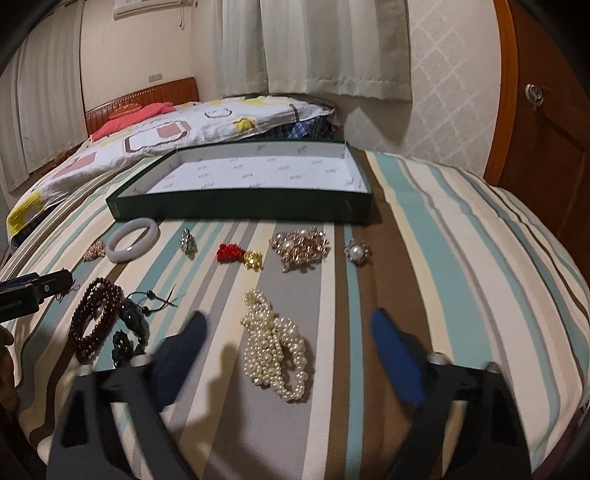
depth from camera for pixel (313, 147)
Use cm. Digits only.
36.4

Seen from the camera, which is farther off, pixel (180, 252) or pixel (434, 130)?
pixel (434, 130)

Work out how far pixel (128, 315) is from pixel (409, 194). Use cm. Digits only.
33.7

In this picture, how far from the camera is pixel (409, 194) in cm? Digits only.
26.8

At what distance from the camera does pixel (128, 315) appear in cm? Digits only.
12.5

